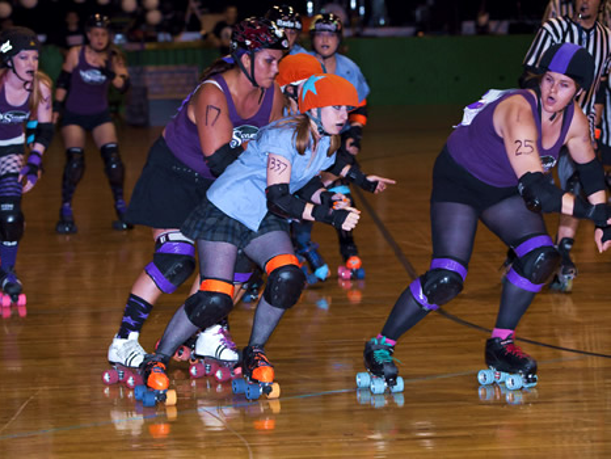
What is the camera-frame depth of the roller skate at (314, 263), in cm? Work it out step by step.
Edges: (305, 243), (321, 282)
True span across the view ≈ 22.5 cm
Apparent span = sqrt((321 - 305)^2 + (282 - 243)^2) = 42 px
Focal length ≈ 1850 px
Distance from the camera = focal length * true span / apparent span = 1850 * 22.5 / 42 = 991.1 cm
